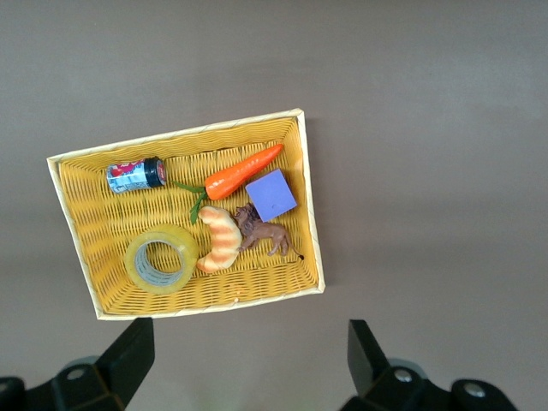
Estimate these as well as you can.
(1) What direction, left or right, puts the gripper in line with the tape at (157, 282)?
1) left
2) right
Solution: 1) left
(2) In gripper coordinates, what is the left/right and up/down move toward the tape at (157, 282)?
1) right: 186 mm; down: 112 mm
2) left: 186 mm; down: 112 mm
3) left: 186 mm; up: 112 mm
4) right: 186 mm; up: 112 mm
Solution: 2) left: 186 mm; down: 112 mm
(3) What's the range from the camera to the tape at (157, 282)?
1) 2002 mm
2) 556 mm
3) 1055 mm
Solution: 2) 556 mm
